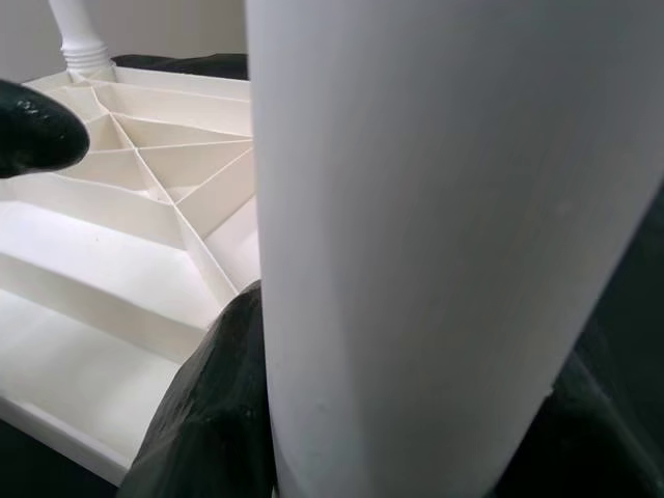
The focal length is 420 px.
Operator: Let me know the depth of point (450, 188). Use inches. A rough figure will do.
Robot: 2 in
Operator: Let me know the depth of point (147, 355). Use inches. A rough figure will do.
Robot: 7 in
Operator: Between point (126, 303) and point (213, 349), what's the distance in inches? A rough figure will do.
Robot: 5 in
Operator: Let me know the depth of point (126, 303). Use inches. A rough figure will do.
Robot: 7 in
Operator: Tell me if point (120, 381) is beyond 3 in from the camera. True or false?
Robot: True
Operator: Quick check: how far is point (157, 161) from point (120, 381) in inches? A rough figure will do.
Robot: 6 in
